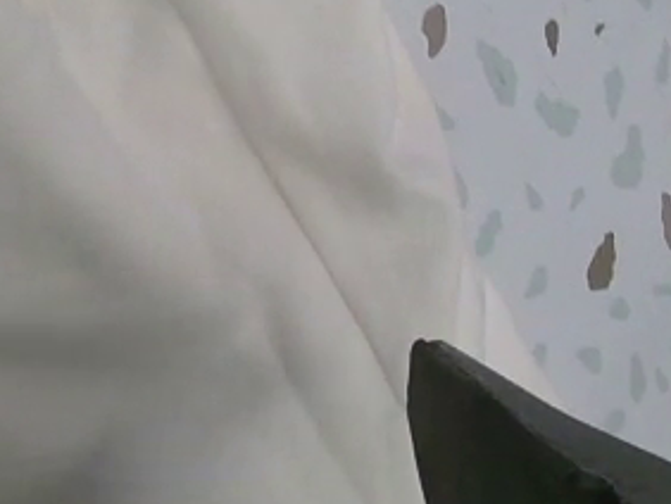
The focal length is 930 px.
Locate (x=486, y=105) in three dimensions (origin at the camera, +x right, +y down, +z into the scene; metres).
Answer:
(0.039, -0.039, 0.253)

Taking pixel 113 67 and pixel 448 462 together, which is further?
pixel 113 67

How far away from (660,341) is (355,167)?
0.147 m

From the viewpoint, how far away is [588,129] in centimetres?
28.2

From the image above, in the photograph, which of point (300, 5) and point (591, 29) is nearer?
point (300, 5)

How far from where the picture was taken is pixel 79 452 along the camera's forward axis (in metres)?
0.165

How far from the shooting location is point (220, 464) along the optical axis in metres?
0.183

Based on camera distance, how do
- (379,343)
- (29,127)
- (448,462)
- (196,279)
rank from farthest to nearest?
(379,343) → (196,279) → (29,127) → (448,462)

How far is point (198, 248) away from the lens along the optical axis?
180 mm

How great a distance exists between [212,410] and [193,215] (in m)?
0.038

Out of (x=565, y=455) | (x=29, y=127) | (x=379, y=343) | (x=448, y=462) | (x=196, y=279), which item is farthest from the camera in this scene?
(x=379, y=343)

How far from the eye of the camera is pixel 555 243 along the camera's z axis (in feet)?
0.885

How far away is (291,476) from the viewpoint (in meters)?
0.193

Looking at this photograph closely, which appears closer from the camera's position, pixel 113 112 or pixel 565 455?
pixel 565 455

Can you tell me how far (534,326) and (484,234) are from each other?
31 millimetres

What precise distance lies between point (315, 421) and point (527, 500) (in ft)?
0.315

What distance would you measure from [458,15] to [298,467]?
4.90 inches

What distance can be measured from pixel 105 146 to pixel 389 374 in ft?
0.266

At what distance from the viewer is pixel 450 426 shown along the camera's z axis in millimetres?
130

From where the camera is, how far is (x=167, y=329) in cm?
17.5

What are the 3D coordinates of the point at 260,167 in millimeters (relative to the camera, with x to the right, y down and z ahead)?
(-16, -17, 192)

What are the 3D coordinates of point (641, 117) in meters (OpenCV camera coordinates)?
(0.092, -0.042, 0.300)

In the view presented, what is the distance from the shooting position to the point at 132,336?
171 mm
